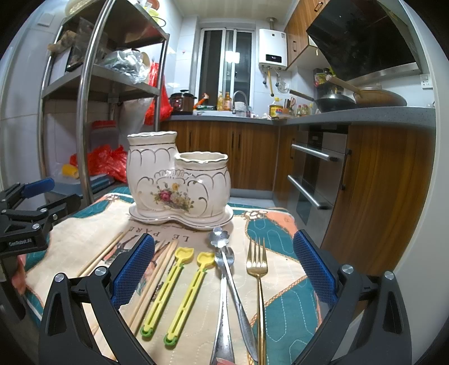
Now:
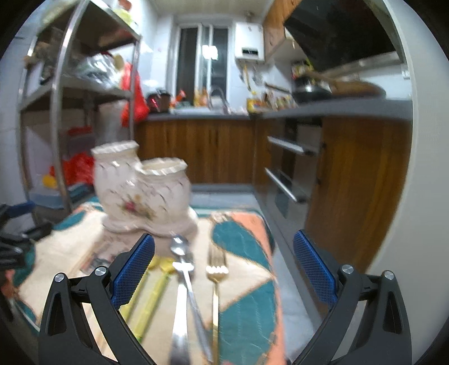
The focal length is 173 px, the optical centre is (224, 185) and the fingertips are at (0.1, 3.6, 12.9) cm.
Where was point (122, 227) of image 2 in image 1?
[152, 218]
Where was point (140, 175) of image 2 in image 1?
[180, 163]
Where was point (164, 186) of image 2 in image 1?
[207, 175]
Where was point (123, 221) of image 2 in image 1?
[155, 211]
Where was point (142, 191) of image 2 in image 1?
[181, 180]
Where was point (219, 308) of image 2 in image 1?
[262, 304]
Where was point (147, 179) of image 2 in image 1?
[188, 167]
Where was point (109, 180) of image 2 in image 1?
[144, 167]
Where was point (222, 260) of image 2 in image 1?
[261, 255]
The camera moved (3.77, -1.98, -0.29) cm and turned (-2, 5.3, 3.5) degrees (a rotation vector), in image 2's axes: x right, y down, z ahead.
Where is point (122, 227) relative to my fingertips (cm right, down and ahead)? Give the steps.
In image 1: (152, 218)
Lens distortion: too large to triangulate
Depth by eye ≈ 25.1 cm
Right of the camera ≈ -17.5 cm
Down from the camera ≈ 7.1 cm
From the fingertips = (right, down, depth) - fingertips = (-17.5, 7.1, 25.1) - (0.1, 3.6, 12.9) = (-17.6, 3.5, 12.2) cm
Would the fingertips close on that exact spot? no
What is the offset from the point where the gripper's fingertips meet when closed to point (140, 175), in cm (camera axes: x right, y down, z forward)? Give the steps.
In image 1: (180, 163)
Lens distortion: too large to triangulate
Depth by eye ≈ 23.1 cm
Right of the camera ≈ -12.4 cm
Down from the camera ≈ -1.4 cm
From the fingertips = (right, down, depth) - fingertips = (-12.4, -1.4, 23.1) - (0.1, 3.6, 12.9) = (-12.5, -5.0, 10.2) cm
Would the fingertips close on that exact spot? no
